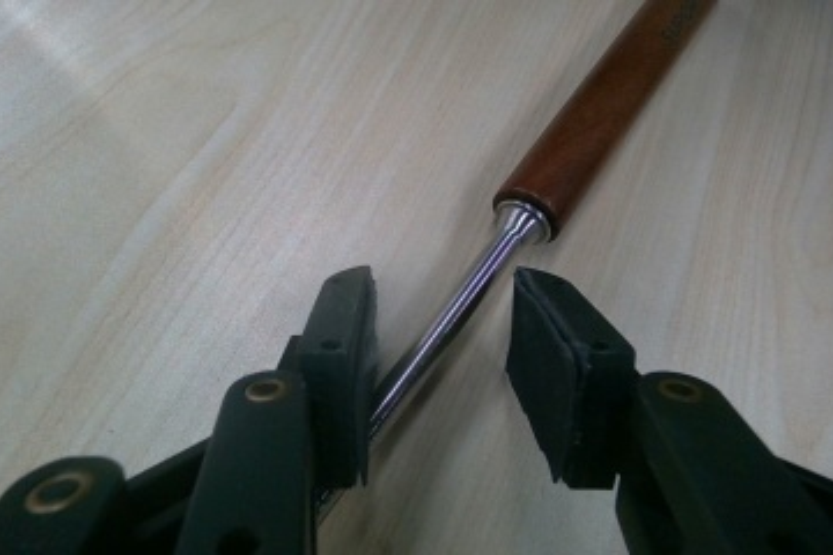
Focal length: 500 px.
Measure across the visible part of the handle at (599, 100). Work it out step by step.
Physical size ≈ 1.6 cm
Endpoints: (578, 86), (630, 121)
Size in pixels = √((630 − 578)² + (121 − 86)²) = 63 px
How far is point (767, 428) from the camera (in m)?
0.117
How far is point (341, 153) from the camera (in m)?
0.129
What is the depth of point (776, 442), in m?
0.115
